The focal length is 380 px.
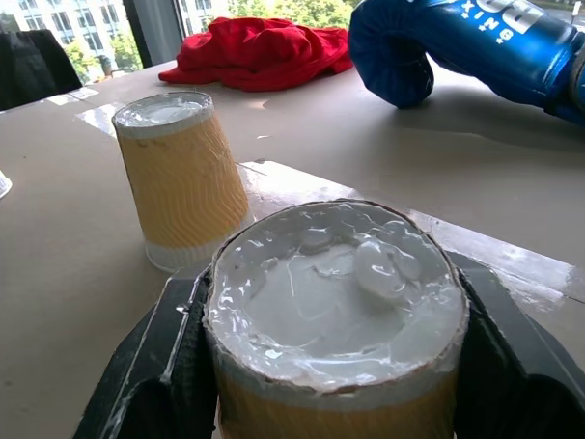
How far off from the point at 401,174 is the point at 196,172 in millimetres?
154

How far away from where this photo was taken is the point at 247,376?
62 mm

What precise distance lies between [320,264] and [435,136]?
291mm

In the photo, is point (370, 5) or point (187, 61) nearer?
point (370, 5)

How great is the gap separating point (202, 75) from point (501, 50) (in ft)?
1.355

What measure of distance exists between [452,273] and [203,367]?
4.9 centimetres

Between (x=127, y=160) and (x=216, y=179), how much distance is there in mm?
48

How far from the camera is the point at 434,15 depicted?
306 millimetres

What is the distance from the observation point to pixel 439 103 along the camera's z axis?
1.324 feet

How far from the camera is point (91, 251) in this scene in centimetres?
24.0

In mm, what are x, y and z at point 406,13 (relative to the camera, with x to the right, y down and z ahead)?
(93, -167, 314)

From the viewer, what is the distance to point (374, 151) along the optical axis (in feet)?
1.060

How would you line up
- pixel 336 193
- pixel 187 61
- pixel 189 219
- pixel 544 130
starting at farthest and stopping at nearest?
pixel 187 61 → pixel 544 130 → pixel 336 193 → pixel 189 219

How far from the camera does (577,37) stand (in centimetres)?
29.2

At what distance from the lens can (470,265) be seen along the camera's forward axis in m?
0.078

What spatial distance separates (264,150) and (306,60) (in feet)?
0.624

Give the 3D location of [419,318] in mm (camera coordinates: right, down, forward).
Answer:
(22, 17, 67)

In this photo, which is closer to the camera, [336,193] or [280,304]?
[280,304]

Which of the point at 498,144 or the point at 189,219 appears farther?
the point at 498,144

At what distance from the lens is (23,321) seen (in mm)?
193

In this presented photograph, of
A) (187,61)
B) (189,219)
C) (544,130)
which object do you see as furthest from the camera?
(187,61)

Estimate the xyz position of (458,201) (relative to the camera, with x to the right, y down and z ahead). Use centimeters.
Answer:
(10.4, -1.1, 24.5)

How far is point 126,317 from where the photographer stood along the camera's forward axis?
18.7cm
